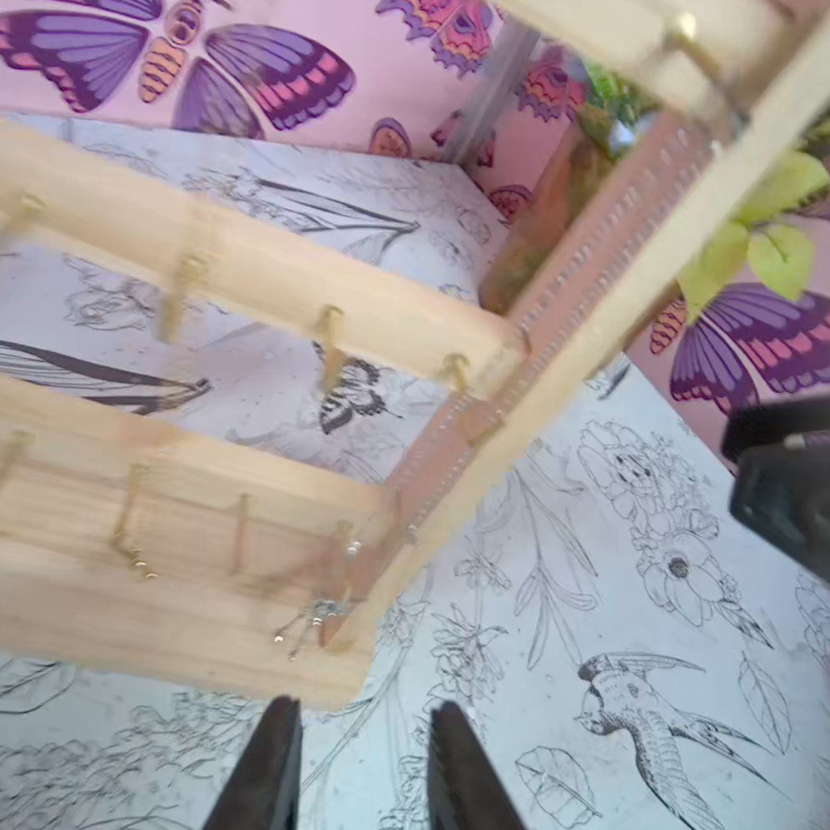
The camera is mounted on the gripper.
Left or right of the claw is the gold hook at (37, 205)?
left
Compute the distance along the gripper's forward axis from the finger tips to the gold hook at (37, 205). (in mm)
82
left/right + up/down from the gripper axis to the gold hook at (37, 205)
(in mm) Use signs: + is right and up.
(-81, 69)
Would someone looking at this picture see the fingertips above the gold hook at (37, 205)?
no
